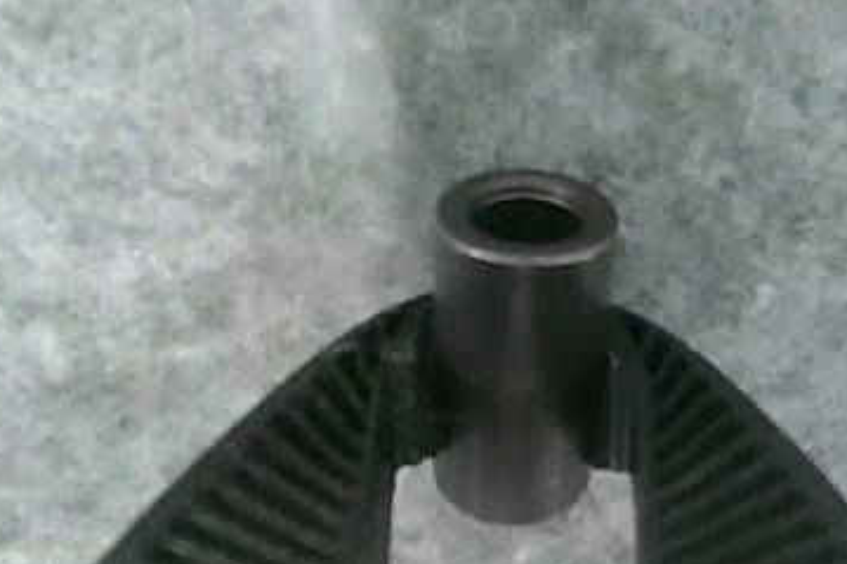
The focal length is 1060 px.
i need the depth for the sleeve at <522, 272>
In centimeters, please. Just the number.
10.3
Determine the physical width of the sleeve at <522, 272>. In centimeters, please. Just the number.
1.8
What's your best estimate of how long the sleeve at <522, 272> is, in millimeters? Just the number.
40
